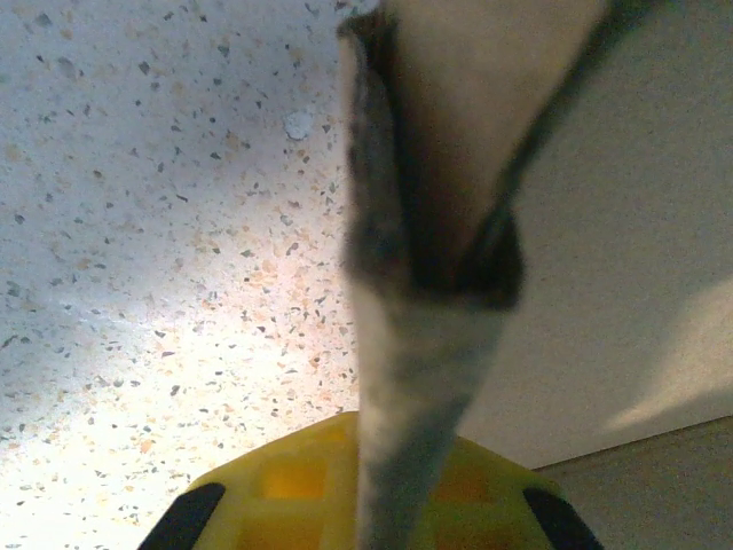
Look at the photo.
* **the spot at (x=219, y=36) distance from viewpoint:** 11.2 cm.
* **the spot at (x=290, y=527) depth estimate:** 5.8 cm.
* **the spot at (x=95, y=416) camera distance:** 14.3 cm.
* **the spot at (x=196, y=430) vs the spot at (x=567, y=525) closest:** The spot at (x=567, y=525).
* **the spot at (x=347, y=387) vs the spot at (x=426, y=38) nearer:** The spot at (x=426, y=38).
* **3D distance between the spot at (x=219, y=36) and the spot at (x=196, y=430):** 12.5 cm.
